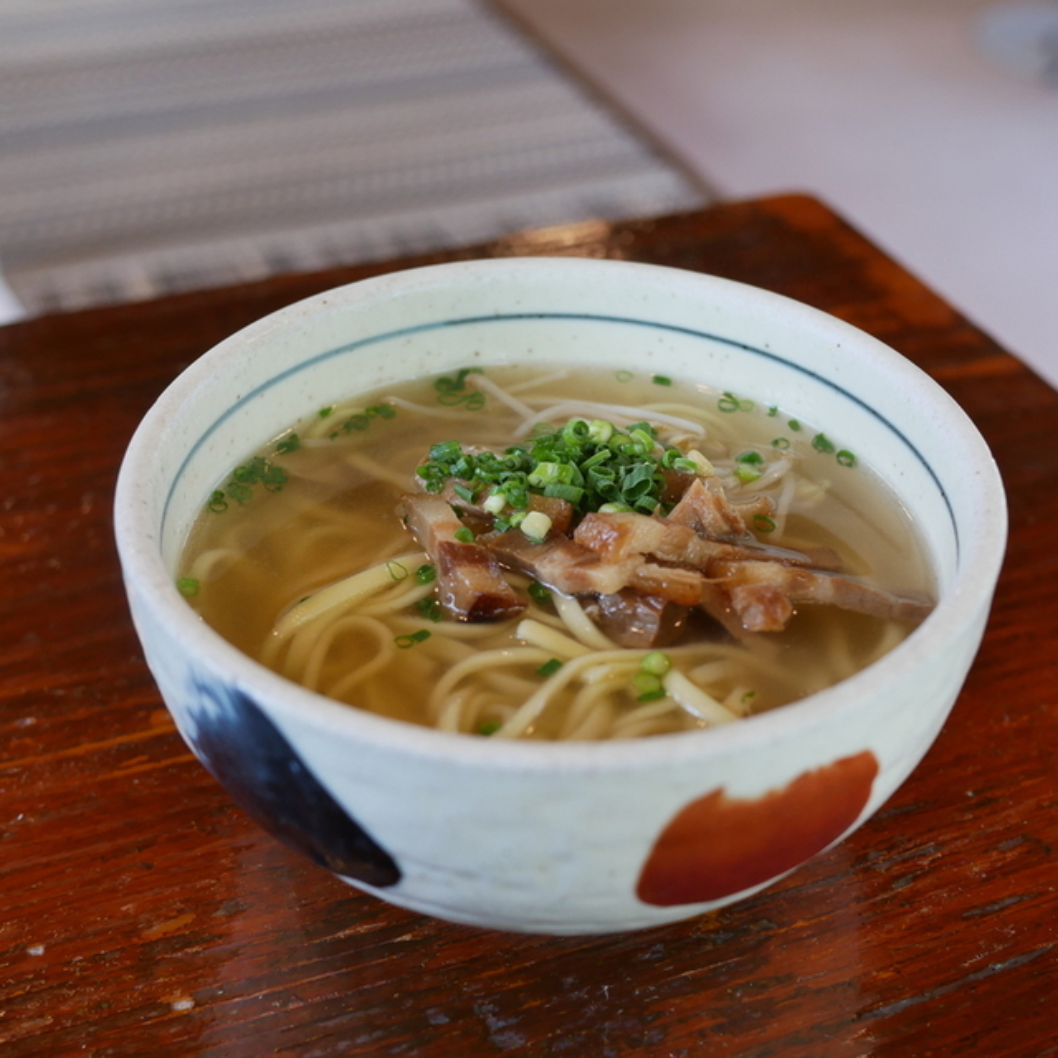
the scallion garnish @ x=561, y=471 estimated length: 2.6 inches
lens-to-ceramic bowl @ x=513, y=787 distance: 12.1 inches
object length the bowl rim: 6.2 inches
